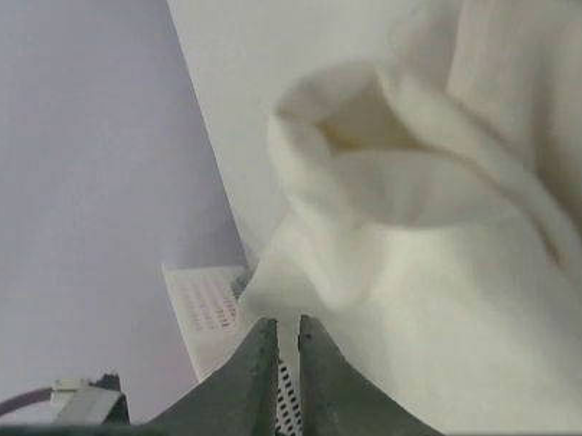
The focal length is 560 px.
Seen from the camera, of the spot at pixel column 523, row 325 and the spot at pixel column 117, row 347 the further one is the spot at pixel column 117, row 347.
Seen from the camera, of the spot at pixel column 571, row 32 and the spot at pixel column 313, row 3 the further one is the spot at pixel column 313, row 3.
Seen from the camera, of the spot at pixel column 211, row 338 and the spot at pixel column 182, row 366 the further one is the spot at pixel column 182, row 366.
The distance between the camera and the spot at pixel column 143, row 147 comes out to 726 mm.
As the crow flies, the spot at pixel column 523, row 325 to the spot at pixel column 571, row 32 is 69 mm.
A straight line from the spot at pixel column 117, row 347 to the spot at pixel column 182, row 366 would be 98 mm long.
